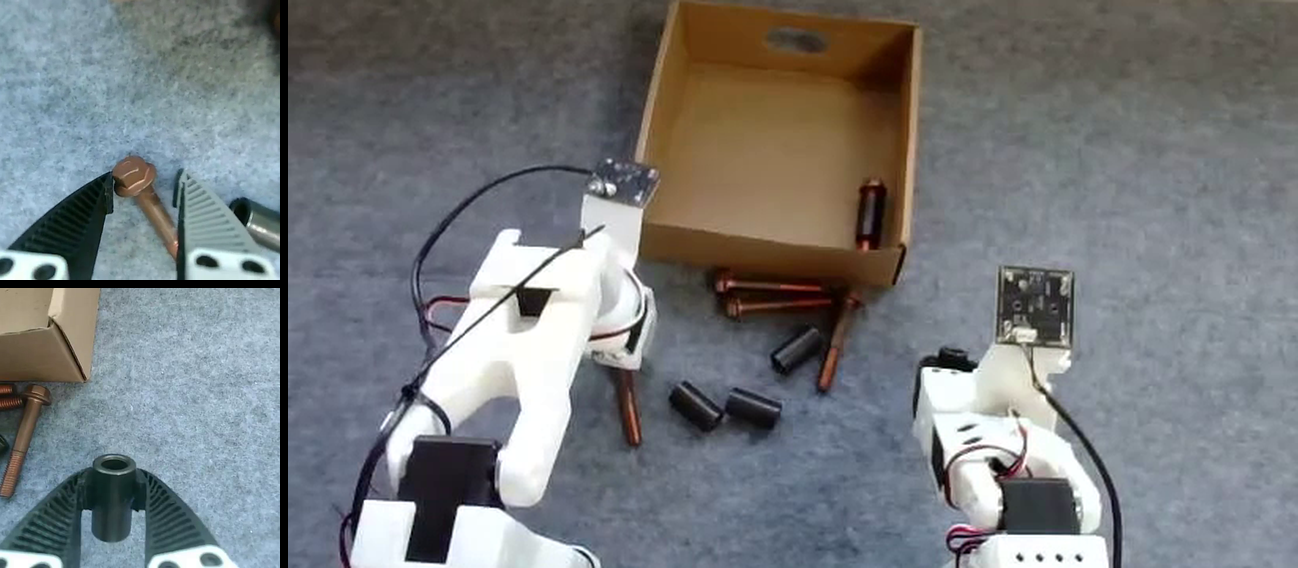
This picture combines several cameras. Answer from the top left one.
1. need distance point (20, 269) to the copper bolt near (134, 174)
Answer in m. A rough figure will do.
0.05 metres
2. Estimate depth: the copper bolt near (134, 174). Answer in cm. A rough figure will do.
11 centimetres
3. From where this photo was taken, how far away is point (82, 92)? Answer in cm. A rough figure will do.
10 centimetres
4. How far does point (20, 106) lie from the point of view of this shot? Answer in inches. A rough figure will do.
4 inches
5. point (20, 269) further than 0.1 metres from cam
no
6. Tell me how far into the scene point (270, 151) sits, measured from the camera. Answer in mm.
114 millimetres
